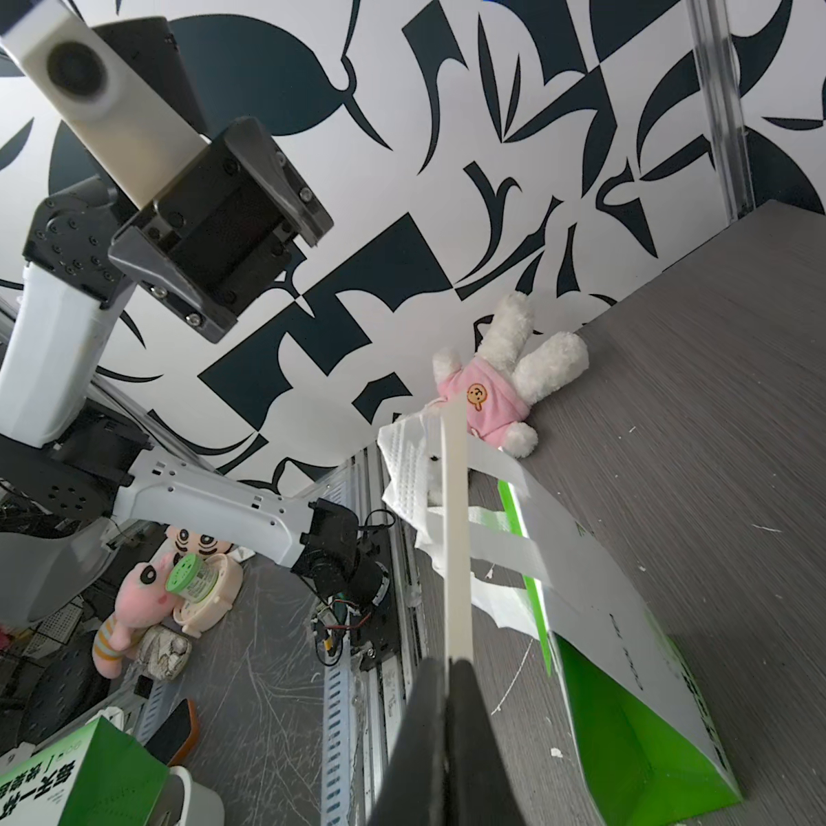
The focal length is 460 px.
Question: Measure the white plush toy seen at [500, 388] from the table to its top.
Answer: It stands 0.112 meters high.

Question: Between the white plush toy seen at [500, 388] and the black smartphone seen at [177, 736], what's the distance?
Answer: About 0.653 meters.

